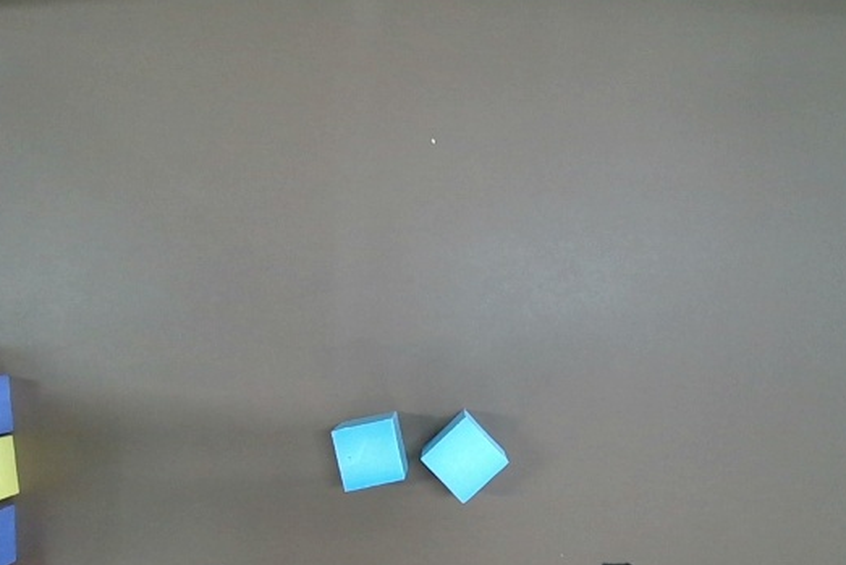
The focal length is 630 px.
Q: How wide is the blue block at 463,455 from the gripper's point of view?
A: 65 mm
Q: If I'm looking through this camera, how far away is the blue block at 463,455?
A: 603 mm
